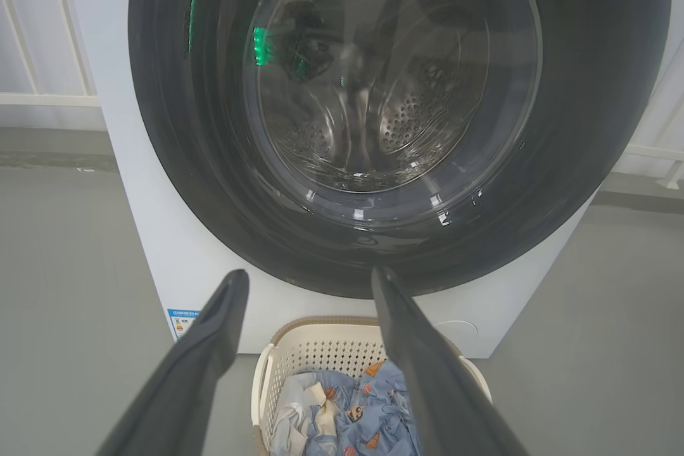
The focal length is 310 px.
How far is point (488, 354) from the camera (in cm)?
57.1
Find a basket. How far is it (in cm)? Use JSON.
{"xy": [319, 349], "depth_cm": 51.0}
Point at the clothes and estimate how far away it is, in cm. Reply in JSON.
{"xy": [370, 406], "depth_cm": 44.1}
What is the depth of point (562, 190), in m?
0.33
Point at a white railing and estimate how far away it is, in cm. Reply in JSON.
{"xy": [9, 97], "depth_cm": 100.9}
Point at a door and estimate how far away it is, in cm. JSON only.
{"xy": [199, 159], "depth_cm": 32.6}
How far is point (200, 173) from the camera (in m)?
0.33
